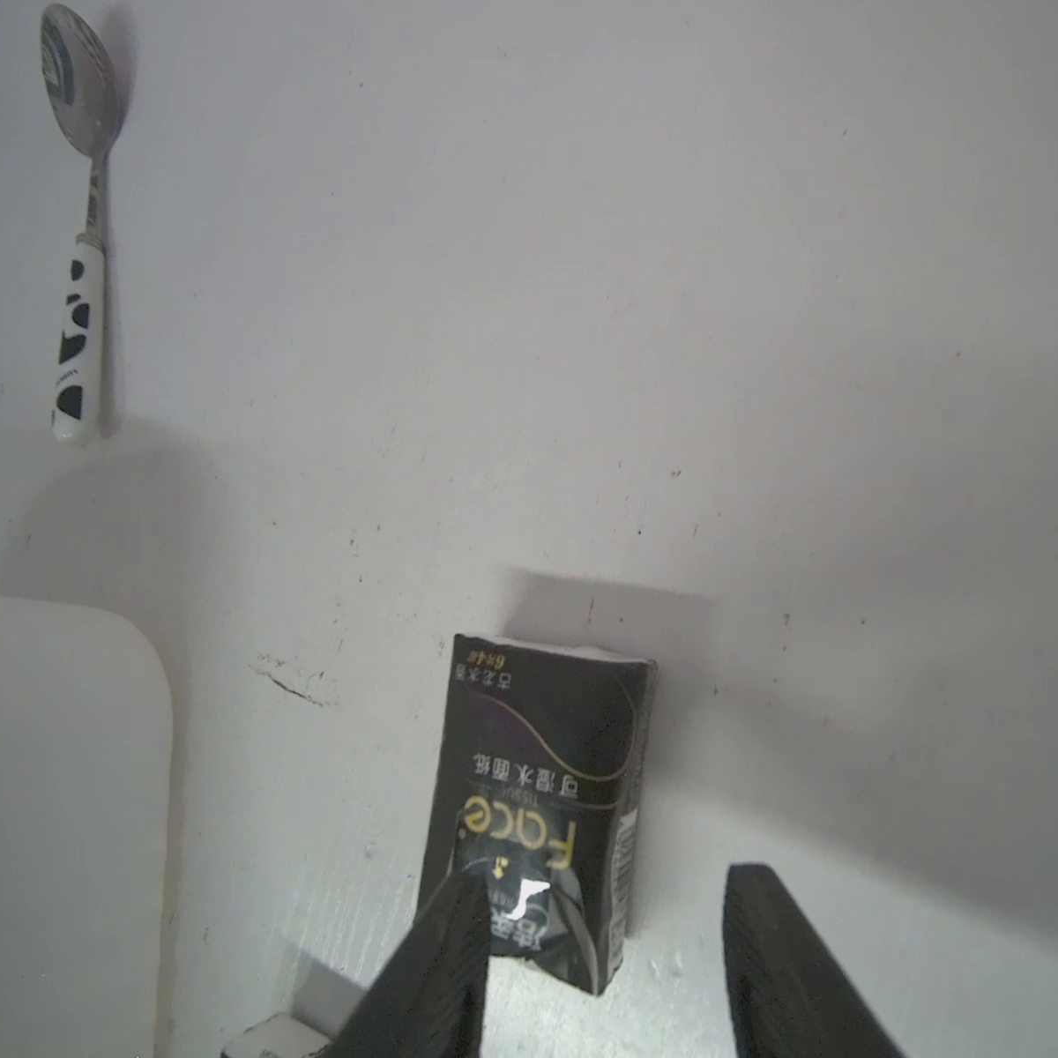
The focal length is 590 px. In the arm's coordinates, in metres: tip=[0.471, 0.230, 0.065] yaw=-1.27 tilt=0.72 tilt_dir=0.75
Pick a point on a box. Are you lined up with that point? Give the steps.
Box: pixel (546, 714)
Where the gripper would land if lowered vertically: (627, 838)
Gap right in the picture ≈ -0.015 m
Gap up in the picture ≈ 0.023 m
Picture right, in the arm's axes = (cos(yaw), sin(yaw)) = (cos(-1.27), sin(-1.27)) = (0.296, -0.955)
Picture up, in the arm's axes = (-sin(yaw), cos(yaw)) = (0.955, 0.296)
Move = gap right * picture right + gap up * picture up = -0.015 * (0.296, -0.955) + 0.023 * (0.955, 0.296) = (0.018, 0.021) m
Target = tip + move = (0.471, 0.230) + (0.018, 0.021) = (0.489, 0.251) m
Distance to move = sqrt(0.018^2 + 0.021^2) = 0.028 m
Lined up (within 0.02 m)? 0.028 >= 0.02, so no
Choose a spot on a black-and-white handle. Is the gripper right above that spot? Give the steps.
Black-and-white handle: pixel (81, 317)
Where the gripper would land if lowered vertically: (627, 838)
Gap right in the picture ≈ -0.221 m
Gap up in the picture ≈ 0.155 m
Picture right, in the arm's axes = (cos(yaw), sin(yaw)) = (cos(-1.27), sin(-1.27)) = (0.296, -0.955)
Picture up, in the arm's axes = (-sin(yaw), cos(yaw)) = (0.955, 0.296)
Move = gap right * picture right + gap up * picture up = -0.221 * (0.296, -0.955) + 0.155 * (0.955, 0.296) = (0.083, 0.257) m
Target = tip + move = (0.471, 0.230) + (0.083, 0.257) = (0.554, 0.487) m
Distance to move = sqrt(0.083^2 + 0.257^2) = 0.270 m
Lined up (within 0.02 m)? 0.270 >= 0.02, so no
